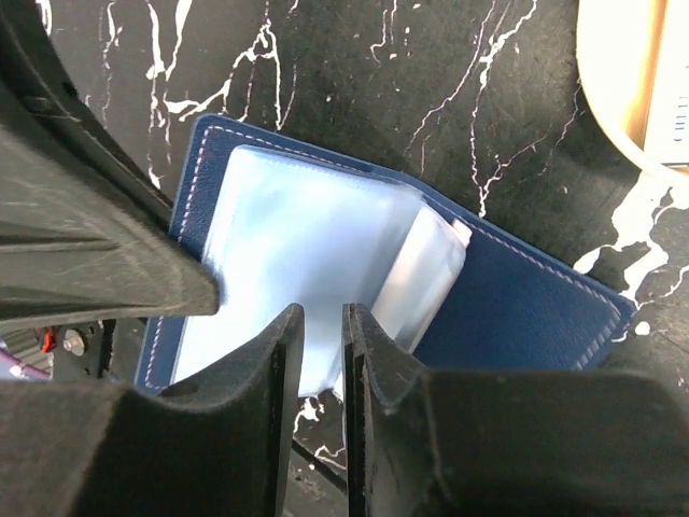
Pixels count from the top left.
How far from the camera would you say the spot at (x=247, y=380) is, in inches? approx. 3 in
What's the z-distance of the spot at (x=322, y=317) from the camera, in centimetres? approx. 15 cm
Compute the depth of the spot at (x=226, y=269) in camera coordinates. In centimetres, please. approx. 14 cm
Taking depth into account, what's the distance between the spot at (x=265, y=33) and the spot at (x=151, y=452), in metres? approx. 0.17 m
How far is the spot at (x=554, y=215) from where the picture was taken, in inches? approx. 5 in
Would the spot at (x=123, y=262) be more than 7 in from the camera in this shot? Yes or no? no
